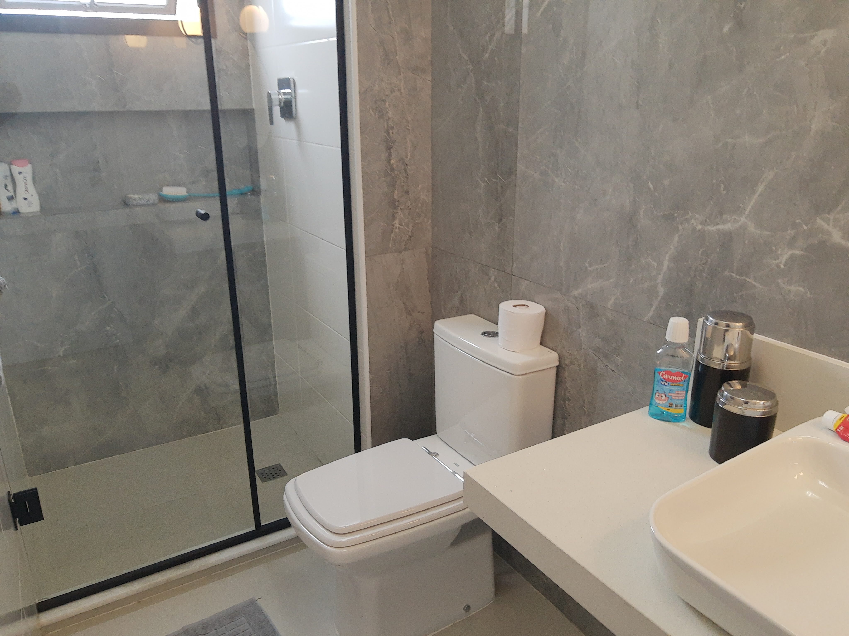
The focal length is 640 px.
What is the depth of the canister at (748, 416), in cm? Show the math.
Edges: (728, 381), (728, 460)
Real size ~ 12.2 cm
Size in pixels = 460 - 381 = 79 px
Distance = focal length * real size / size in pixels = 640 * 12.2 / 79 = 98.8 cm
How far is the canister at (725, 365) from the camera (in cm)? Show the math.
Edges: (723, 310), (710, 427)
Real size ~ 20.3 cm
Size in pixels = sqrt((723 - 710)**2 + (427 - 310)**2) = 118 px
Distance = focal length * real size / size in pixels = 640 * 20.3 / 118 = 110.1 cm
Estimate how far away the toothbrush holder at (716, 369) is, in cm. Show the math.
Edges: (722, 309), (710, 427)
Real size ~ 20.5 cm
Size in pixels = sqrt((722 - 710)**2 + (427 - 309)**2) = 119 px
Distance = focal length * real size / size in pixels = 640 * 20.5 / 119 = 110.3 cm
